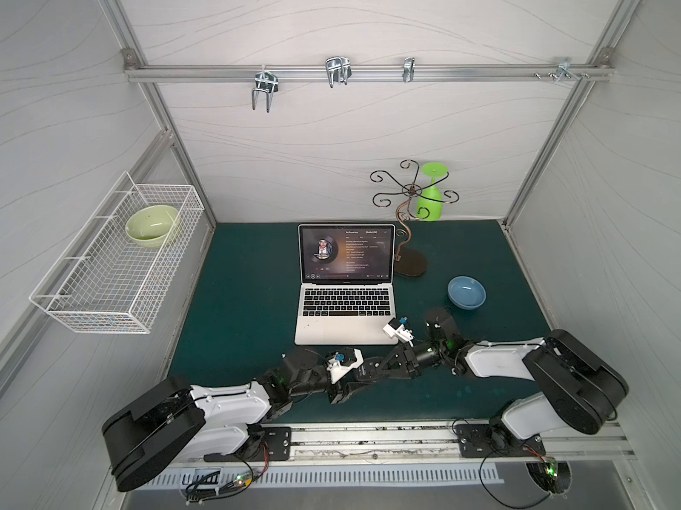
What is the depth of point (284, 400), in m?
0.65
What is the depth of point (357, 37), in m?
0.78
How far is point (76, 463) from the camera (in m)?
0.63
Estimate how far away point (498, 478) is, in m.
0.71
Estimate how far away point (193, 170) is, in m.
1.06
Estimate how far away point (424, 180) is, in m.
0.92
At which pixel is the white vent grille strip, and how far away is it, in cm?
(237, 476), 70.2 cm
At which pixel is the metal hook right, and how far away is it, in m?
(565, 62), 0.780 m
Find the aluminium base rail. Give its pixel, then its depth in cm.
(354, 443), 76.4 cm
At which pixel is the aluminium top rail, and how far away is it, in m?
(133, 72), 0.780 m
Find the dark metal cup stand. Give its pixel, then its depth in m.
(409, 262), 1.073 m
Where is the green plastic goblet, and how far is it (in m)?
(429, 205), 0.969 m
